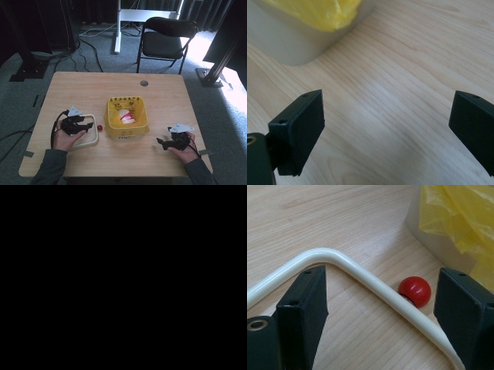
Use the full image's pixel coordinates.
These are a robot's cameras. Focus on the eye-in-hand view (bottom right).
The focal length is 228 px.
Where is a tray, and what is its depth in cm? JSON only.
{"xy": [322, 255], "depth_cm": 17.7}
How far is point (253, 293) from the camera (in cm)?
15.9
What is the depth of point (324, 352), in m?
0.157
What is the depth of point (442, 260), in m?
0.203
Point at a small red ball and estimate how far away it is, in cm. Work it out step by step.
Location: (414, 291)
Endpoints: (403, 280), (429, 300)
Apparent size = √((429 - 403)² + (300 - 280)²) = 33 px
True size ≈ 2.4 cm
Distance = focal length × true size / apparent size = 228 × 2.4 / 33 = 16.6 cm
